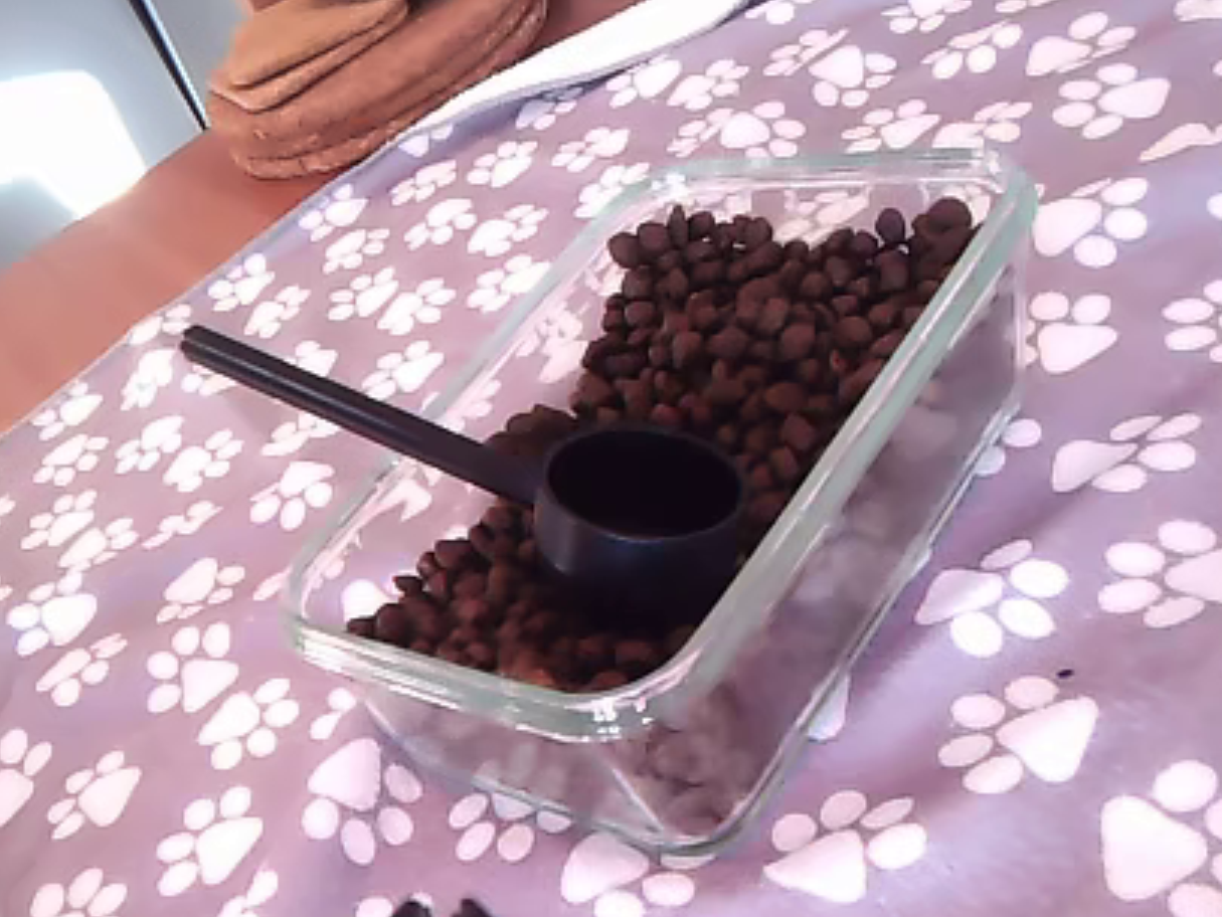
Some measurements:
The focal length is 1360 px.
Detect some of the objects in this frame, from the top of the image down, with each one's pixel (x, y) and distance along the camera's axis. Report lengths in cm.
- brown leather coaster: [260, 98]; 66.8 cm
- brown coffee bean: [945, 215]; 33.1 cm
- black scoop: [641, 520]; 31.1 cm

